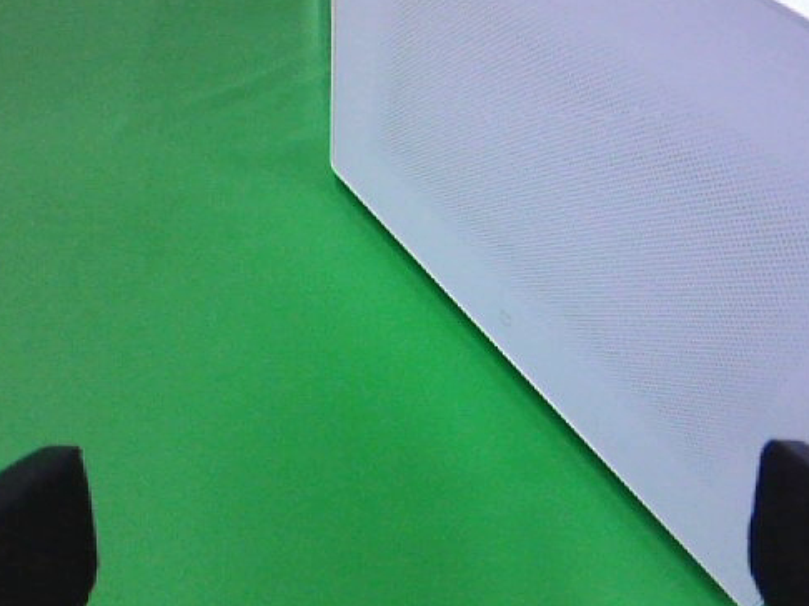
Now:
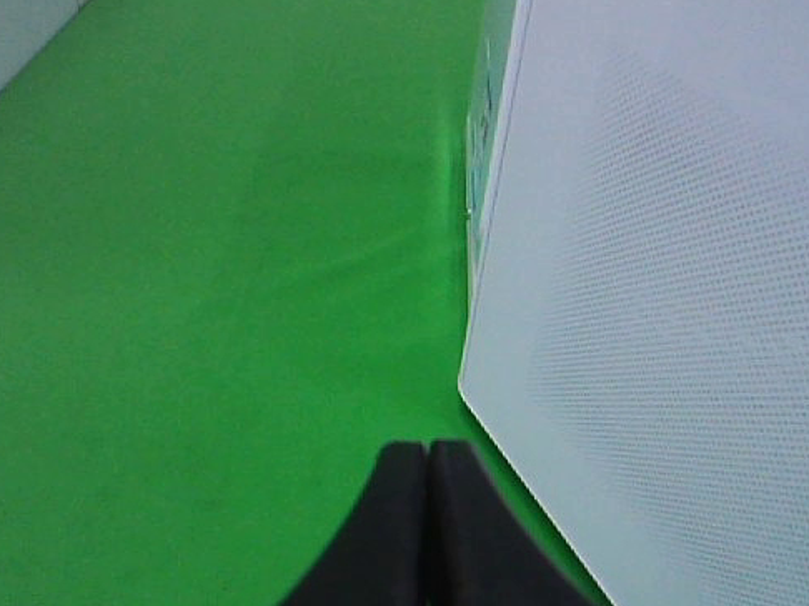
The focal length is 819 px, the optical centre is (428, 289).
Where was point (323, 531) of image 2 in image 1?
[240, 265]
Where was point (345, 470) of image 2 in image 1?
[252, 227]
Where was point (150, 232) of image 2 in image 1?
[73, 71]
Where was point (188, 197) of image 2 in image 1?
[100, 41]
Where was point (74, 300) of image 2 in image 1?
[21, 126]
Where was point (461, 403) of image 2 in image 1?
[335, 177]
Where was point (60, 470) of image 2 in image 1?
[40, 241]
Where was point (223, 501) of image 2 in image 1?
[165, 252]
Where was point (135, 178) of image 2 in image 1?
[52, 29]
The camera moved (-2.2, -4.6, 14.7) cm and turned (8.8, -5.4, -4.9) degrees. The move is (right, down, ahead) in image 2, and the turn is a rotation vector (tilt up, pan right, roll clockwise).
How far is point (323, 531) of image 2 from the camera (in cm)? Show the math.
Same point in image 1: (240, 265)
Lens distortion: small
With the camera's turn undone = (240, 265) rotated by (-8.8, 5.4, 4.9) degrees = (316, 378)
Shift in y = 378 - 531 = -153 px
Pixels from centre = 378 - 289 = 89 px
Depth = (focal length * move down - pixels from centre * move ahead) / shift = (819 * (-4.6) - 89 * 14.7) / (-153) = (-3767.4 - 1308.3) / (-153) = -5075.7 / (-153) = 33.2 cm
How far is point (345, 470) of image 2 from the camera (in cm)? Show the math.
Same point in image 1: (252, 227)
Lens distortion: small
With the camera's turn undone = (252, 227) rotated by (-8.8, 5.4, 4.9) degrees = (332, 342)
Shift in y = 342 - 470 = -128 px
Pixels from centre = 342 - 289 = 53 px
Depth = (focal length * move down - pixels from centre * move ahead) / shift = (819 * (-4.6) - 53 * 14.7) / (-128) = (-3767.4 - 779.1) / (-128) = -4546.5 / (-128) = 35.5 cm
